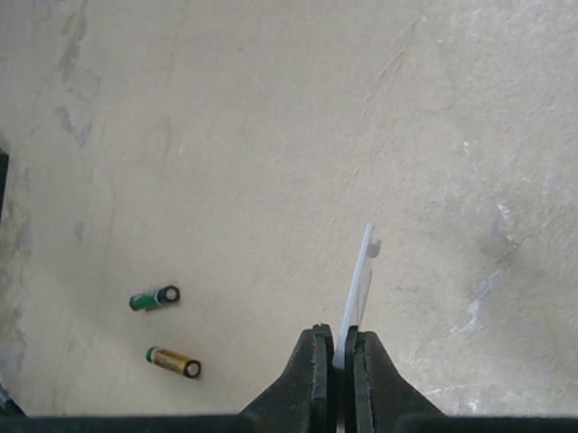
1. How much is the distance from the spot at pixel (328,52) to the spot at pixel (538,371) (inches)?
approximately 6.2 in
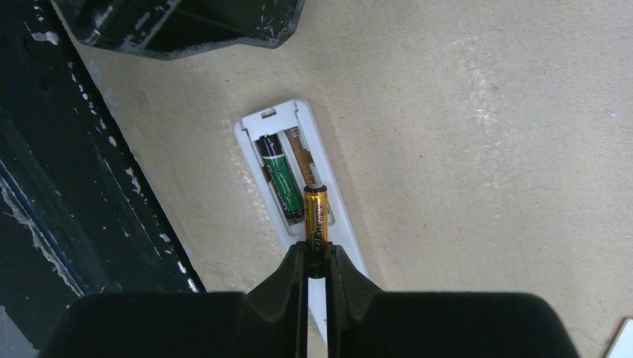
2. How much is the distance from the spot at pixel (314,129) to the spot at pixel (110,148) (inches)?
approximately 4.2 in
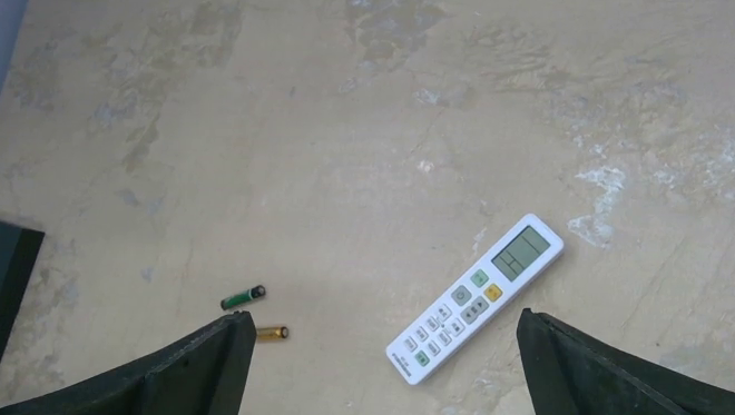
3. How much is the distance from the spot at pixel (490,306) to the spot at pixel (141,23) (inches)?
approximately 20.9 in
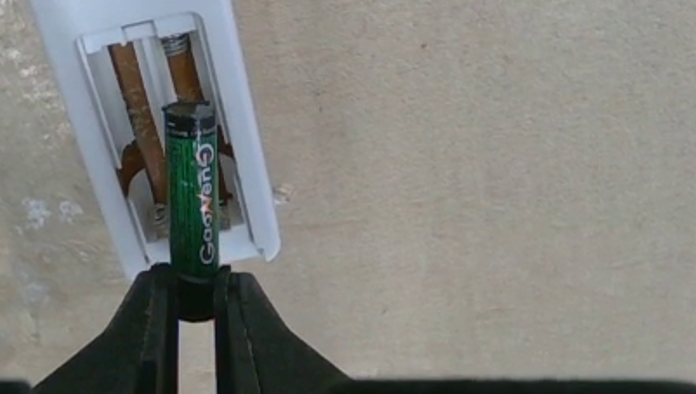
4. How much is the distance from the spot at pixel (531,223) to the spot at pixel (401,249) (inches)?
approximately 1.3 in
